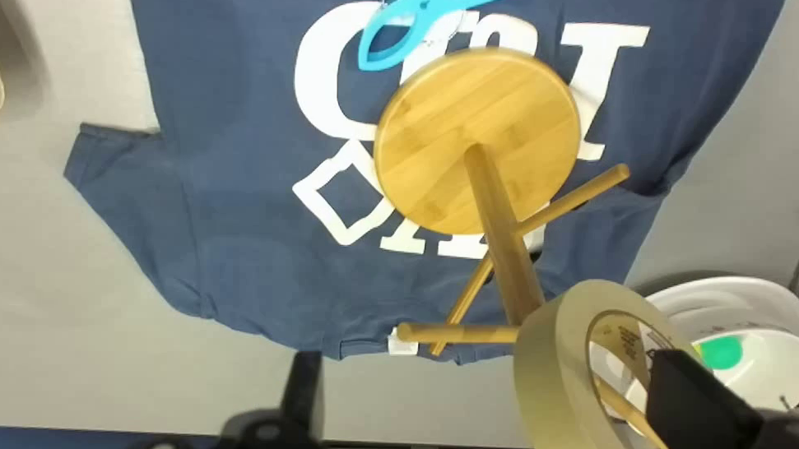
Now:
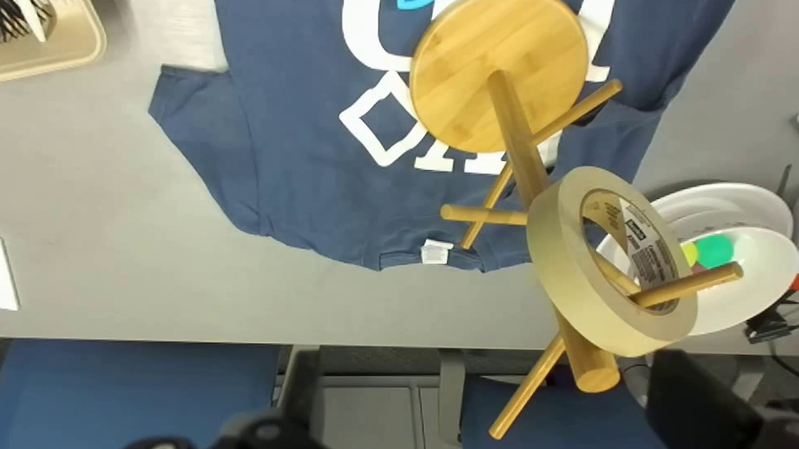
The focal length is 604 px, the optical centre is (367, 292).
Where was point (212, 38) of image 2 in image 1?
[141, 95]
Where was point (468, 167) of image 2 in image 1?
[442, 249]
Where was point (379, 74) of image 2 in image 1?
[339, 142]
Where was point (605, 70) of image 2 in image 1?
[599, 148]
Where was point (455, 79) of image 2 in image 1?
[427, 151]
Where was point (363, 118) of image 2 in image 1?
[320, 191]
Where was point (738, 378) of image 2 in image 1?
out of view
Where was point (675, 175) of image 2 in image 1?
[676, 265]
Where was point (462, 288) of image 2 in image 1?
[433, 380]
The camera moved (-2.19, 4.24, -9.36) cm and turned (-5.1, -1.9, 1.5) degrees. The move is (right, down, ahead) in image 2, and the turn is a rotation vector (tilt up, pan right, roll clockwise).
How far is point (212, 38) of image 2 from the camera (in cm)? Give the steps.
Same point in image 1: (141, 95)
Lens distortion: small
With the camera's turn undone = (141, 95) rotated by (5.1, 1.9, -1.5) degrees = (151, 42)
Parallax in x = 151 - 212 = -61 px
Pixels from centre = 151 - 367 = -216 px
Depth = (focal length · move right - pixels from centre · move ahead) / parallax = (604 · (-2.19) - (-216) · (-9.36)) / (-61) = (-1322.76 - 2021.76) / (-61) = -3344.52 / (-61) = 54.8 cm
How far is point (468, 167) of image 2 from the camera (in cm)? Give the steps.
Same point in image 1: (442, 249)
Lens distortion: small
With the camera's turn undone = (442, 249) rotated by (5.1, 1.9, -1.5) degrees = (461, 192)
Parallax in y = 192 - 167 = 25 px
Pixels from centre = 192 - 292 = -100 px
Depth = (focal length · move down - pixels from centre · move ahead) / parallax = (604 · 4.24 - (-100) · (-9.36)) / 25 = (2560.96 - 936) / 25 = 1624.96 / 25 = 65.0 cm
